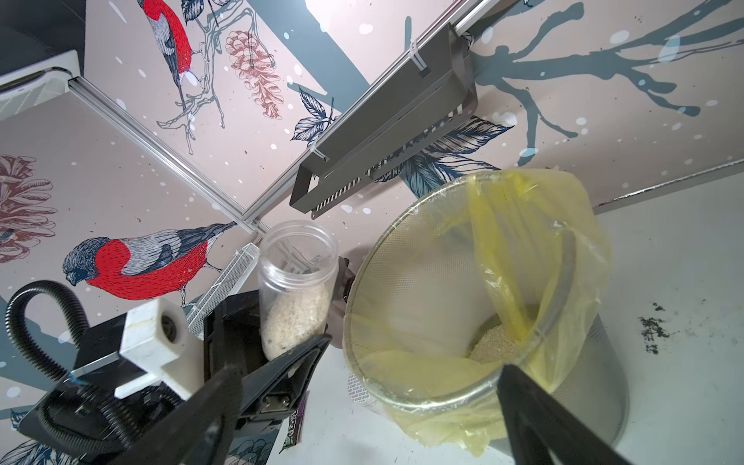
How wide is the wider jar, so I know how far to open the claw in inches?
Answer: I'd put it at 2 in.
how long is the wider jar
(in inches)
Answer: Around 4 in, longest side.
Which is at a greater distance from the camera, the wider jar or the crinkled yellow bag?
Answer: It's the crinkled yellow bag.
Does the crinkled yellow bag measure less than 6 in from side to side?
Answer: no
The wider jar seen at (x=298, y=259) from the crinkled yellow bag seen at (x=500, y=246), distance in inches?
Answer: About 11 in.
